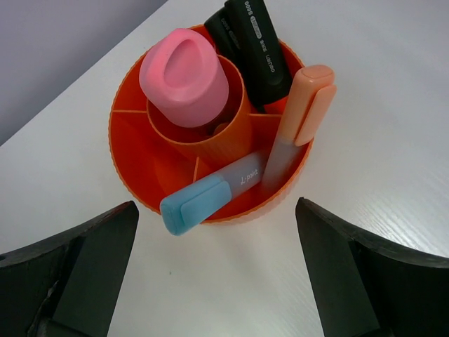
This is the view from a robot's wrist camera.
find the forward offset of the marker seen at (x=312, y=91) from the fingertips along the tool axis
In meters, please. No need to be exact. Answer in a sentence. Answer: Only counting the approach direction, the marker seen at (x=312, y=91) is forward of the fingertip plane by 0.03 m.
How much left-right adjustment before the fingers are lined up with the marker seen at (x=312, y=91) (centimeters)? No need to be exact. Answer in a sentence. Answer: The side offset from the fingertips to the marker seen at (x=312, y=91) works out to 5 cm to the right.
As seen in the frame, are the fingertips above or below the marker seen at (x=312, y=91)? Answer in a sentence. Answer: The fingertips appear below the marker seen at (x=312, y=91) in the frame.
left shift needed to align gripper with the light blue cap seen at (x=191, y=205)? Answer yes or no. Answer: Yes
